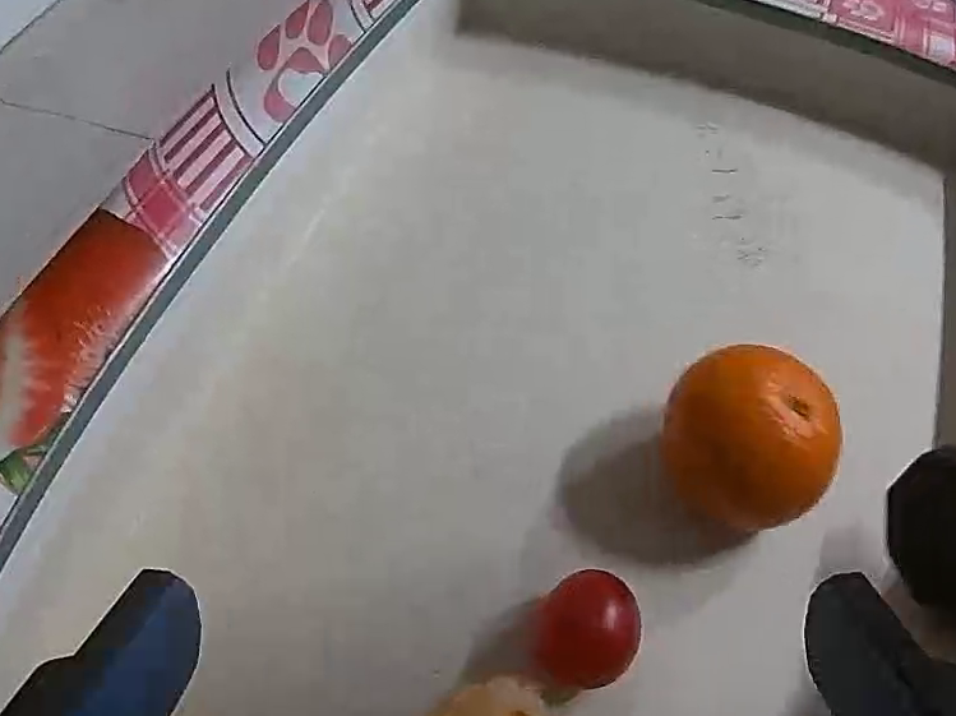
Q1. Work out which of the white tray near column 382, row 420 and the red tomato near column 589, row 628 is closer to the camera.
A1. The red tomato.

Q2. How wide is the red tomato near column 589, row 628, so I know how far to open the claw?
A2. 20 mm.

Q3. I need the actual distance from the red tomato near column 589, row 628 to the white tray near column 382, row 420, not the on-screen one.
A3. 74 mm.

